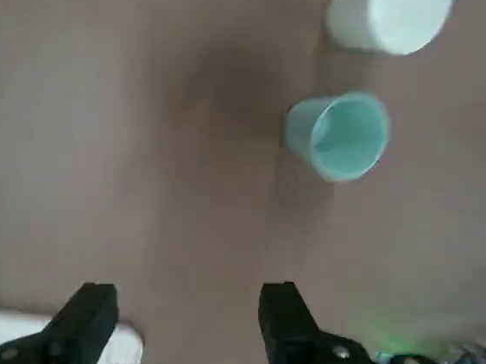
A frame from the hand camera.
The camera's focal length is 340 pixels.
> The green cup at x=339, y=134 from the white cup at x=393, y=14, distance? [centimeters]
12 cm
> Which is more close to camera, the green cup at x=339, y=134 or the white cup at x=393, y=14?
the white cup
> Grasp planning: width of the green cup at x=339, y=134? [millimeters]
98 mm
